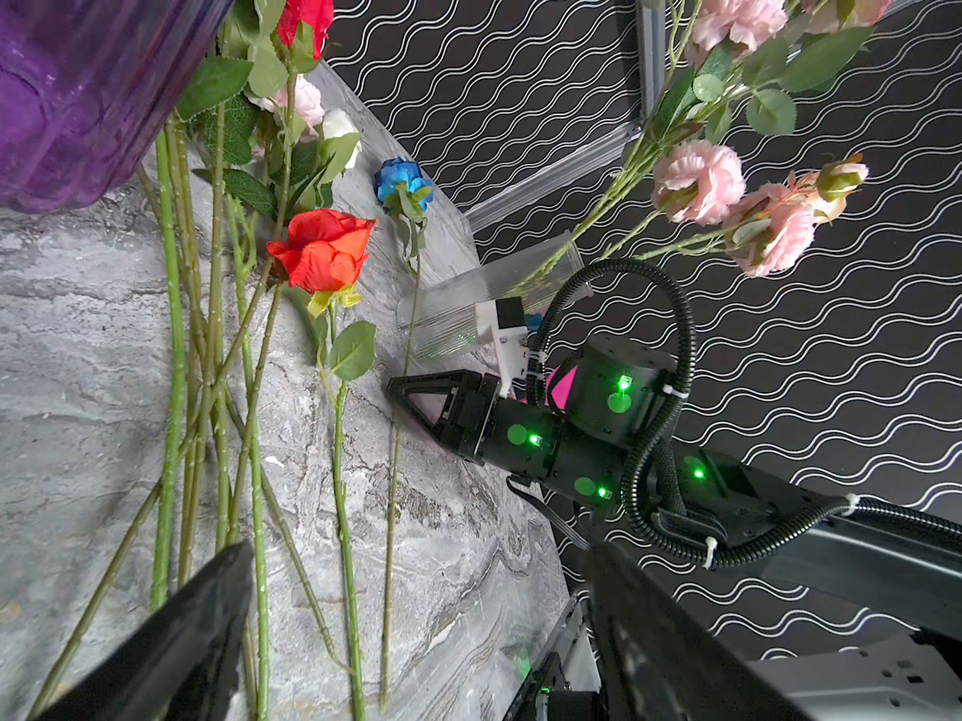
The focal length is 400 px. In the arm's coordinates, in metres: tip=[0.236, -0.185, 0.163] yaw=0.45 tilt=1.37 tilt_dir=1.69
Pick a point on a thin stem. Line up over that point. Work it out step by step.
Thin stem: pixel (56, 672)
Where the gripper would land: (82, 632)
Error right in the image ≈ -0.003 m
Error up in the image ≈ -0.012 m
Image right, in the arm's axes = (cos(yaw), sin(yaw)) = (cos(0.45), sin(0.45)) = (0.900, 0.435)
Image up, in the arm's axes = (-sin(yaw), cos(yaw)) = (-0.435, 0.900)
Move = error right · image right + error up · image up = -0.003 · (0.900, 0.435) + (-0.012) · (-0.435, 0.900) = (0.003, -0.012) m
New position = tip + move = (0.236, -0.185) + (0.003, -0.012) = (0.239, -0.197) m
Length of the move = √(0.003² + (-0.012)²) = 0.012 m
Lined up before moving (within 0.02 m)? 0.012 < 0.02, so yes
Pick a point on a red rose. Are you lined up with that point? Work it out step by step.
Red rose: pixel (321, 256)
Where the gripper would land: (82, 632)
Error right in the image ≈ 0.018 m
Error up in the image ≈ 0.190 m
Image right, in the arm's axes = (cos(yaw), sin(yaw)) = (cos(0.45), sin(0.45)) = (0.900, 0.435)
Image up, in the arm's axes = (-sin(yaw), cos(yaw)) = (-0.435, 0.900)
Move = error right · image right + error up · image up = 0.018 · (0.900, 0.435) + 0.190 · (-0.435, 0.900) = (-0.066, 0.179) m
New position = tip + move = (0.236, -0.185) + (-0.066, 0.179) = (0.170, -0.006) m
Length of the move = √((-0.066)² + 0.179²) = 0.191 m
Lined up (within 0.02 m)? 0.191 ≥ 0.02, so no
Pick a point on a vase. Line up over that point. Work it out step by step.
Vase: pixel (17, 98)
Where the gripper would land: (82, 632)
Error right in the image ≈ -0.117 m
Error up in the image ≈ 0.126 m
Image right, in the arm's axes = (cos(yaw), sin(yaw)) = (cos(0.45), sin(0.45)) = (0.900, 0.435)
Image up, in the arm's axes = (-sin(yaw), cos(yaw)) = (-0.435, 0.900)
Move = error right · image right + error up · image up = -0.117 · (0.900, 0.435) + 0.126 · (-0.435, 0.900) = (-0.160, 0.063) m
New position = tip + move = (0.236, -0.185) + (-0.160, 0.063) = (0.076, -0.122) m
Length of the move = √((-0.160)² + 0.063²) = 0.172 m
Lined up before moving (within 0.02 m)? 0.172 ≥ 0.02, so no
